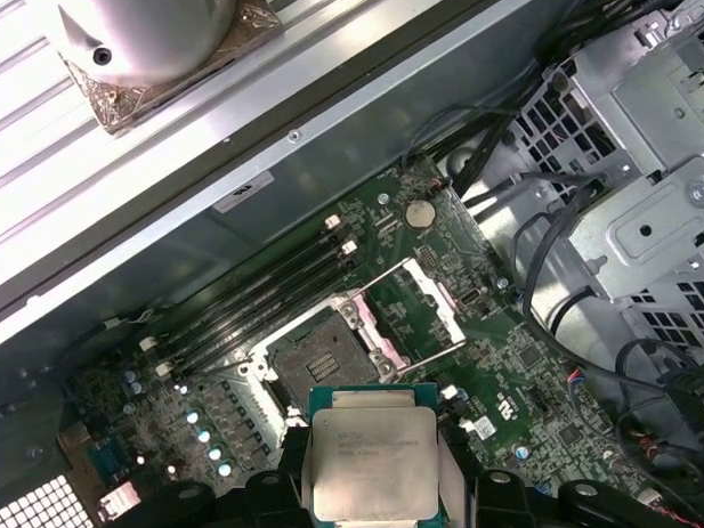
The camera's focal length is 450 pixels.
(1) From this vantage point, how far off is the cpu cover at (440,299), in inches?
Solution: It's roughly 12.2 in from the lens.
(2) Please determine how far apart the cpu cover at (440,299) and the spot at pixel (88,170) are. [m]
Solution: It comes to 0.283 m.
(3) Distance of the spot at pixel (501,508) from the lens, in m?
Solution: 0.095 m from the camera.
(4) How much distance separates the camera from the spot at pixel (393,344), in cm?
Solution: About 31.0 cm.
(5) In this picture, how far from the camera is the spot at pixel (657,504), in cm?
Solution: I'd say 29.5 cm.
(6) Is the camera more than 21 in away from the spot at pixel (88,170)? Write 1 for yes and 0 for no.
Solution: 0
